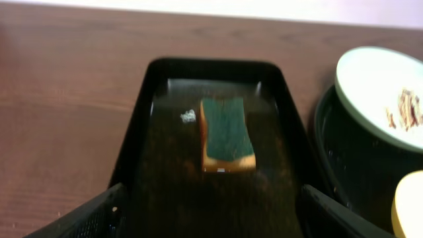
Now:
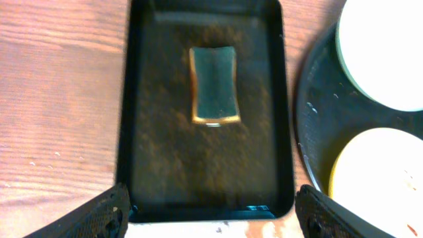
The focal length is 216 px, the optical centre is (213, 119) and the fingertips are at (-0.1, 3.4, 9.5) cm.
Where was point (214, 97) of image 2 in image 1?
[226, 138]
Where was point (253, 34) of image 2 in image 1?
[258, 95]
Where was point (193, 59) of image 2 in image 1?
[202, 107]
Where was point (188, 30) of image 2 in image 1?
[197, 93]
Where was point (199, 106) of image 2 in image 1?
[210, 147]
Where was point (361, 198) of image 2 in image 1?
out of view
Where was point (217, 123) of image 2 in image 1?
[230, 170]
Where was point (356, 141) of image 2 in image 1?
[403, 187]
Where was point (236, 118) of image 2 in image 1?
[253, 162]
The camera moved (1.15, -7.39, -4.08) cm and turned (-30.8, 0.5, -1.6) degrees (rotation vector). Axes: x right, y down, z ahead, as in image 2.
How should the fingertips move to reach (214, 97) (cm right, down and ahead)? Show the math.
Same point in image 1: (226, 138)
Lens distortion: small
Without the rotation = (226, 138) rotated by (30.8, -0.5, 1.6) degrees = (227, 15)
Disparity in y = 15 - 97 = -82 px
Pixels from centre = 15 - 119 = -104 px
Depth = (focal length * move down - pixels from centre * move ahead) / disparity = (216 * (-7.39) - (-104) * (-4.08)) / (-82) = (-1596.24 - 424.32) / (-82) = -2020.56 / (-82) = 24.6 cm
Right of the camera = (x - centre x) * depth / focal length = (214 - 213) * 24.6 / 216 = 0.1 cm
Down from the camera = (y - centre y) * depth / focal length = (97 - 119) * 24.6 / 216 = -2.5 cm
Offset = (right, down, depth) - fingertips = (0.1, -2.5, 24.6) - (-0.1, 3.4, 9.5) = (0.2, -5.9, 15.1) cm
Between the fingers? no
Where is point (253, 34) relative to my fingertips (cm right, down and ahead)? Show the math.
Same point in image 1: (258, 95)
Lens distortion: small
Without the rotation = (258, 95) rotated by (30.8, -0.5, 1.6) degrees = (269, -43)
Disparity in y = -43 - 34 = -77 px
Pixels from centre = -43 - 119 = -162 px
Depth = (focal length * move down - pixels from centre * move ahead) / disparity = (216 * (-7.39) - (-162) * (-4.08)) / (-77) = (-1596.24 - 660.96) / (-77) = -2257.2 / (-77) = 29.3 cm
Right of the camera = (x - centre x) * depth / focal length = (253 - 213) * 29.3 / 216 = 5.4 cm
Down from the camera = (y - centre y) * depth / focal length = (34 - 119) * 29.3 / 216 = -11.5 cm
Offset = (right, down, depth) - fingertips = (5.4, -11.5, 29.3) - (-0.1, 3.4, 9.5) = (5.5, -14.9, 19.8) cm
Between the fingers? no
